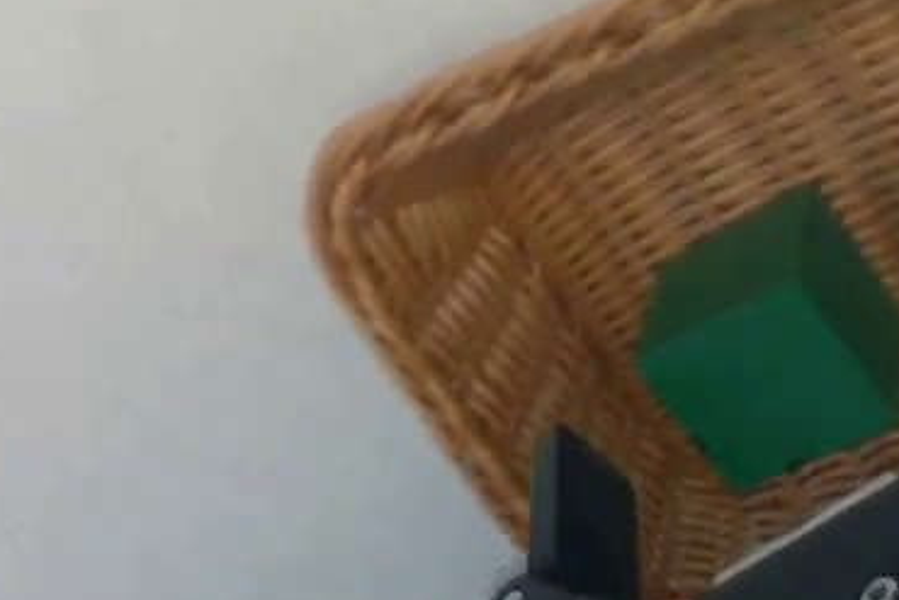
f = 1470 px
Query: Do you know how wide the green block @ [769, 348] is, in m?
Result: 0.069 meters
